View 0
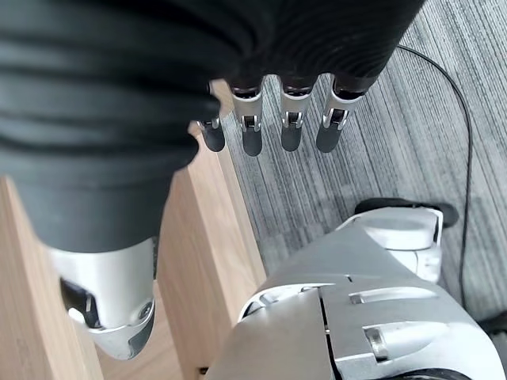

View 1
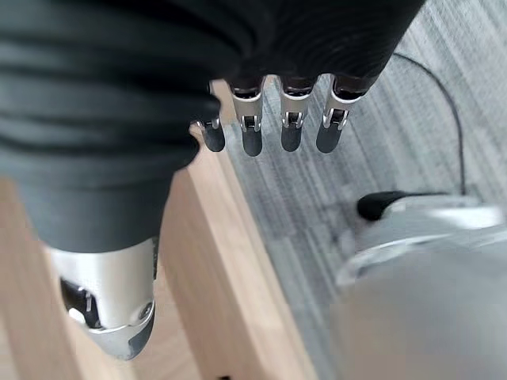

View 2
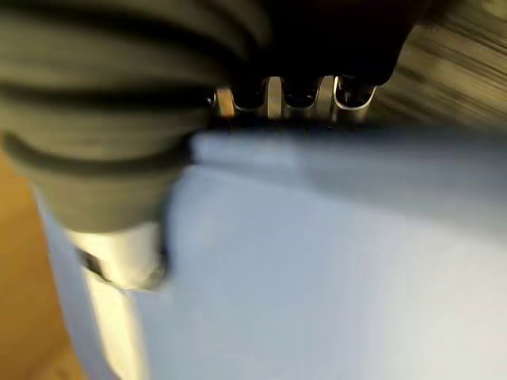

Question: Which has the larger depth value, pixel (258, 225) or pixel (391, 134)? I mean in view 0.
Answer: pixel (258, 225)

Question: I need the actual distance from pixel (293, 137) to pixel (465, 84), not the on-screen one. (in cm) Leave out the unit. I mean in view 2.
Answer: 67.6

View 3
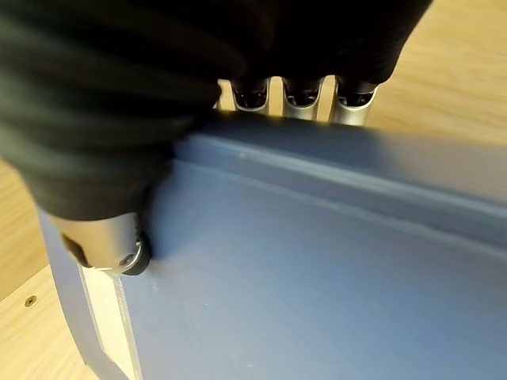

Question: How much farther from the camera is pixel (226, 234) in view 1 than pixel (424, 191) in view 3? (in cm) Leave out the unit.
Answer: 64.3

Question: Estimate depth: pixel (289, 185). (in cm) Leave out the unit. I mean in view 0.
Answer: 64.3

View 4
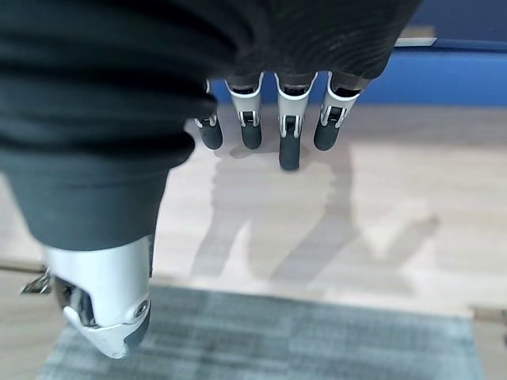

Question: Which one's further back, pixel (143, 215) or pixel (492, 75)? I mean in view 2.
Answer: pixel (492, 75)

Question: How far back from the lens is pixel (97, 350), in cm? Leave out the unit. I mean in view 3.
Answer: 14.9

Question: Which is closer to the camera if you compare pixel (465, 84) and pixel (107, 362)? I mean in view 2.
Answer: pixel (107, 362)

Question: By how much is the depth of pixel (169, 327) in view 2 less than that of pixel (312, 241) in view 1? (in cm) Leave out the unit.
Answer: 55.7

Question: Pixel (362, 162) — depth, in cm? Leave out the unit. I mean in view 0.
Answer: 55.9

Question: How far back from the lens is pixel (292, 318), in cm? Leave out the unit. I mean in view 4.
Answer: 13.9

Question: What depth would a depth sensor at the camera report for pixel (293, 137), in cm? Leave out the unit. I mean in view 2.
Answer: 4.8

